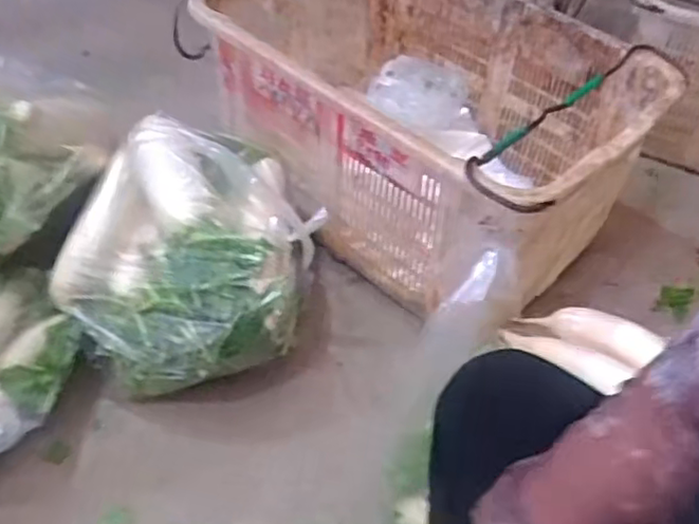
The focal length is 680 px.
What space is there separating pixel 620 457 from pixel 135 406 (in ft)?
2.298

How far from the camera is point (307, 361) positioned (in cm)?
100.9

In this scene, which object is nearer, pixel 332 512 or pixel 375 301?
pixel 332 512

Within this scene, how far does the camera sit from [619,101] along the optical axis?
1.029m

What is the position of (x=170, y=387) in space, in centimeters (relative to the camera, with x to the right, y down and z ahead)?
(-22.3, 15.6, 91.5)

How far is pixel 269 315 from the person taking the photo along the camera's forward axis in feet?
2.834

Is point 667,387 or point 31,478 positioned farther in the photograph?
point 31,478

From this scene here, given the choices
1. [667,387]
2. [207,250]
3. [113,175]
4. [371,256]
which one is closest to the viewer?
[667,387]

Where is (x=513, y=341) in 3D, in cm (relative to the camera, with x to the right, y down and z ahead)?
(22.6, 10.9, 92.5)

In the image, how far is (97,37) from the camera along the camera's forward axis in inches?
56.92

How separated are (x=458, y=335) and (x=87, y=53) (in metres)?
1.001

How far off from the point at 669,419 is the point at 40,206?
2.655ft

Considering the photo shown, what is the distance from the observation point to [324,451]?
3.154ft

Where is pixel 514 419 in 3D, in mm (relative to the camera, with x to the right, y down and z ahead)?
(149, 141, 612)

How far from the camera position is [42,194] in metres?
0.916

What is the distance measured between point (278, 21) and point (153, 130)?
1.057 feet

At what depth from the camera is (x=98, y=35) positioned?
56.82 inches

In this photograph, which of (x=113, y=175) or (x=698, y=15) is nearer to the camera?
(x=113, y=175)

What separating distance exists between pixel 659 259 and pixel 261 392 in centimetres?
70.8

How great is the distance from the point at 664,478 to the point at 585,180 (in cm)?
45.1

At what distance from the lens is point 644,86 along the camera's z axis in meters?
0.990

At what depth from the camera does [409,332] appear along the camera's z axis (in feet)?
3.642

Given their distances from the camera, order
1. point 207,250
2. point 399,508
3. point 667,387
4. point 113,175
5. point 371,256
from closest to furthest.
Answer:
point 667,387 < point 399,508 < point 207,250 < point 113,175 < point 371,256
